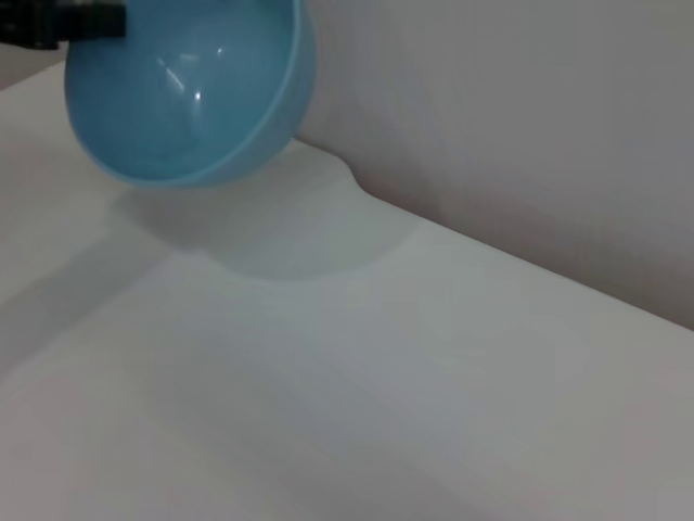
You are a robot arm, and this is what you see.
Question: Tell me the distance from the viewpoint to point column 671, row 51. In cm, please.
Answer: Approximately 29.9cm.

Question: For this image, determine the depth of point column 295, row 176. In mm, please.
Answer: Maybe 512mm.

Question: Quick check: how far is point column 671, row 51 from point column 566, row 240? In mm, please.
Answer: Around 144mm.

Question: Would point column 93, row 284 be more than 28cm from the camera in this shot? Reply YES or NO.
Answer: YES.

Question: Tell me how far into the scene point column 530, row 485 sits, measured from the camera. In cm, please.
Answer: Close to 30.5cm.

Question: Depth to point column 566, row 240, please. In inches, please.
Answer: The camera is 16.4in from point column 566, row 240.

